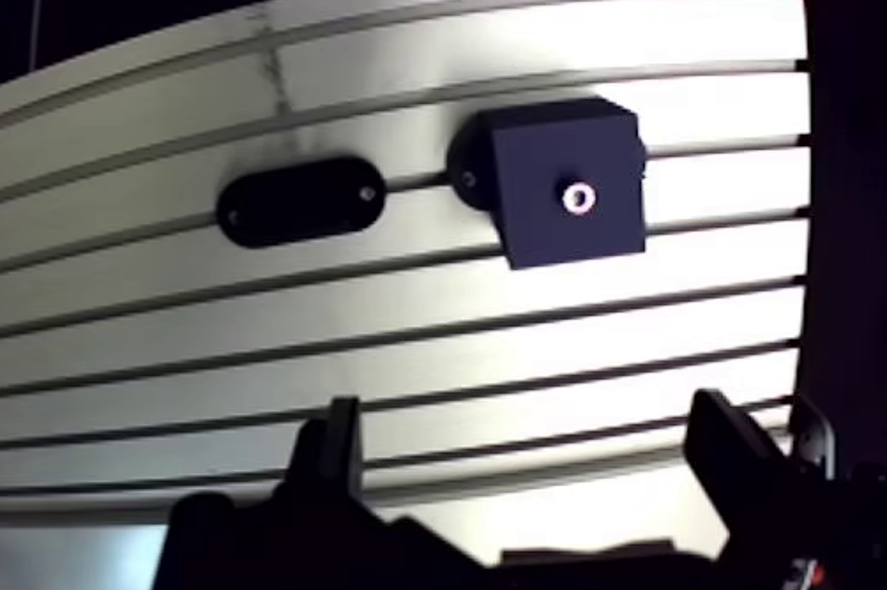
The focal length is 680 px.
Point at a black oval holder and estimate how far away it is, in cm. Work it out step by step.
Position in the image: (301, 202)
Edges: (213, 215), (386, 186)
Apparent size = sqrt((386 - 213)^2 + (215 - 186)^2) = 175 px
Real size: about 10.7 cm
Distance from the camera = focal length * real size / apparent size = 680 * 10.7 / 175 = 41.6 cm
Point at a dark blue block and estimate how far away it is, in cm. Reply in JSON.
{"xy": [564, 177], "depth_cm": 32.4}
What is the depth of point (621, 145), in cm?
31.6
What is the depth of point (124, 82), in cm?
37.7
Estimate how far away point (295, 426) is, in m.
0.478
